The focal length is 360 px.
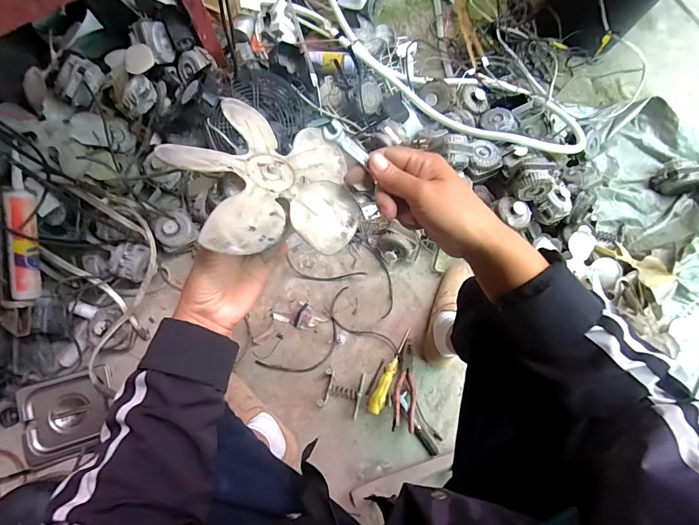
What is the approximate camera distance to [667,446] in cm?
23.7

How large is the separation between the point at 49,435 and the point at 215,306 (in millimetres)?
690

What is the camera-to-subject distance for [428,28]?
1045 millimetres

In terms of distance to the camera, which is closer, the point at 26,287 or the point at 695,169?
the point at 26,287

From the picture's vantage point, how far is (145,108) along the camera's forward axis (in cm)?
79.7

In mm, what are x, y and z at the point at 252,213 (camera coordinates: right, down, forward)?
(-84, -43, 314)

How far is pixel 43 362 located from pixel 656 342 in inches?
49.14

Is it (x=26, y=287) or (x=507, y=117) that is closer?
(x=26, y=287)

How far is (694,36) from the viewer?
43.25 inches

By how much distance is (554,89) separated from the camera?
1007 mm

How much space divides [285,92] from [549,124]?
0.66m

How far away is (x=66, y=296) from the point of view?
758mm

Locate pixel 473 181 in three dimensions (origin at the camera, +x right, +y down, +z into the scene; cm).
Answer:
(27.7, -18.1, 80.9)

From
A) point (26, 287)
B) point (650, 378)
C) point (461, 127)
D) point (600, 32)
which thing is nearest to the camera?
point (650, 378)

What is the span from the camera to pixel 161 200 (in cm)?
85.5

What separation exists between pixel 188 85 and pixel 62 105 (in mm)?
241

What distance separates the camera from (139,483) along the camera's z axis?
0.28 m

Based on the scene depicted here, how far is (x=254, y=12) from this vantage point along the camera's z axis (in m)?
0.85

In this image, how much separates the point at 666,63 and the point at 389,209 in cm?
139.0

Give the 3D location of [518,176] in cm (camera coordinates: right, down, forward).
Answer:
(35.1, -17.9, 75.3)

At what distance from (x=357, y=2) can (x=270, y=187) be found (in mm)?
837

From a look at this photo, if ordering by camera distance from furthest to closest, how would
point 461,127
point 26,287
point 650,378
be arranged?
1. point 461,127
2. point 26,287
3. point 650,378

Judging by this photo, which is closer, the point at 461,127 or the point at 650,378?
the point at 650,378
